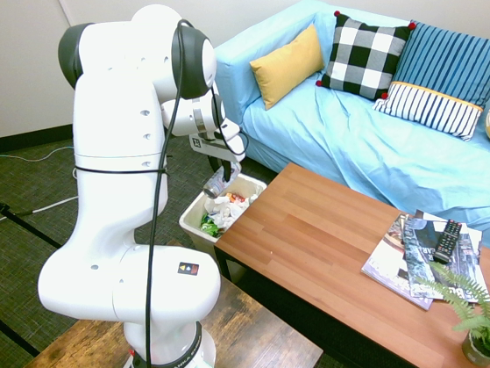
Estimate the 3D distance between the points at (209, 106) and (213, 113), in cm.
2.0
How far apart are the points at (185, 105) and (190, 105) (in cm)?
1.3
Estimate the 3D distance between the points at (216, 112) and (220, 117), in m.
0.02
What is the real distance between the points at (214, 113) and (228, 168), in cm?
26.1
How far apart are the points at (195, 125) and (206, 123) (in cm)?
2.7
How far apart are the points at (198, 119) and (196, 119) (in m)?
0.004
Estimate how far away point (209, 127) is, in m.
0.91
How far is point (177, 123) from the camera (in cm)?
87.6
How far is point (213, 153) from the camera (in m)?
1.08
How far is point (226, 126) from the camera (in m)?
1.01
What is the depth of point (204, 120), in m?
0.89
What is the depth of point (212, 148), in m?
1.07
